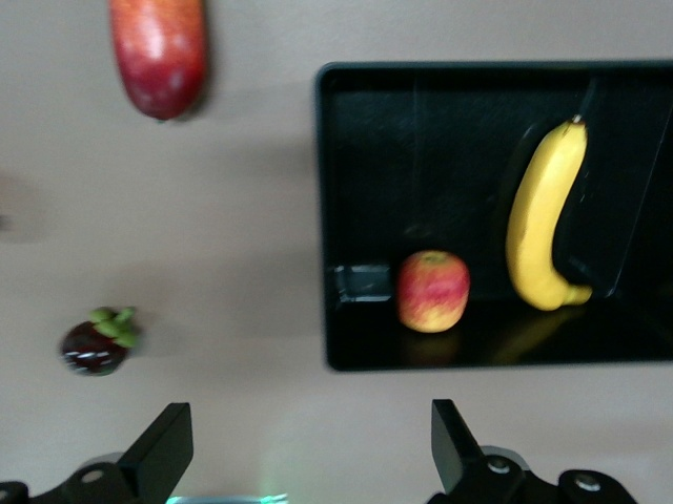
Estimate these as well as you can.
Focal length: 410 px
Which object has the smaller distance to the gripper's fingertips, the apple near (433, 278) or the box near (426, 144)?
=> the apple
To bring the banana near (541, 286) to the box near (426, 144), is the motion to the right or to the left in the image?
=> left
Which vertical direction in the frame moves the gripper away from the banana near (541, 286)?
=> down
